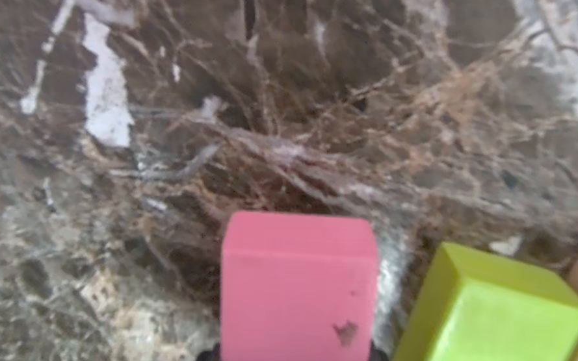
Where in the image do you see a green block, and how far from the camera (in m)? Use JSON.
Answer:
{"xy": [486, 358], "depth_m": 0.102}

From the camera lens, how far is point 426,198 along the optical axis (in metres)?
0.104

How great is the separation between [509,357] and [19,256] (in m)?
0.118

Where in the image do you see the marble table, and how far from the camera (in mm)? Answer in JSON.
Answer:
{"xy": [153, 8], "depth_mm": 90}

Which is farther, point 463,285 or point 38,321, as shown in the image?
point 38,321

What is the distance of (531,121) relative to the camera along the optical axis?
3.80 inches

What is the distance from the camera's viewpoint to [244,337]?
0.087m

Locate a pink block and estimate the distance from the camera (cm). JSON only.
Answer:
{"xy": [296, 347], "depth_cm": 8.7}

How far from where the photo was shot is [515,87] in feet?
0.308

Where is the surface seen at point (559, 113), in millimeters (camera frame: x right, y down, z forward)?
(60, -14, 96)

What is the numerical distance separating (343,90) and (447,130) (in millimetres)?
25

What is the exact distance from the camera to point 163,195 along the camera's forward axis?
0.346ft

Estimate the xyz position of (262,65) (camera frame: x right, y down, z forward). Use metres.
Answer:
(-0.006, -0.024, 0.094)

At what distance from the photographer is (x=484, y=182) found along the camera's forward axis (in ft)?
0.336

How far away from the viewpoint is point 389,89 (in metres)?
0.095

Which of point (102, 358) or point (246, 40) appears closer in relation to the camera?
point (246, 40)

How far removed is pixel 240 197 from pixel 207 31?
0.120 feet

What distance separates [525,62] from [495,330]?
0.181 feet

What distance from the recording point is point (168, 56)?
0.094 meters
